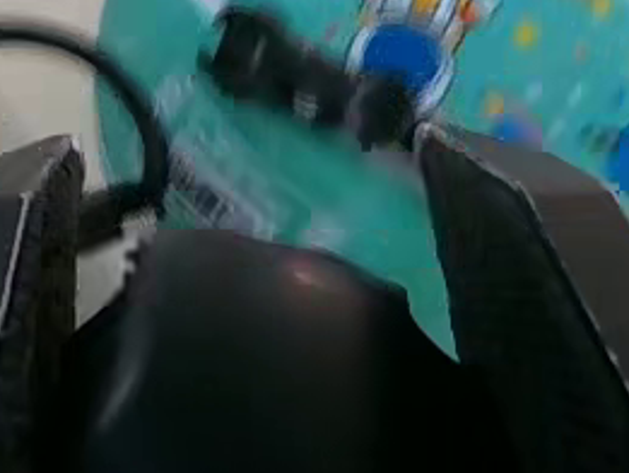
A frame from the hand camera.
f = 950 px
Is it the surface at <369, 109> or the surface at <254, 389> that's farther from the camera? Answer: surface at <369, 109>
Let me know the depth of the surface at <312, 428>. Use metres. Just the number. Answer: 0.074
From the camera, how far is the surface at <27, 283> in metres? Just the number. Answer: 0.069
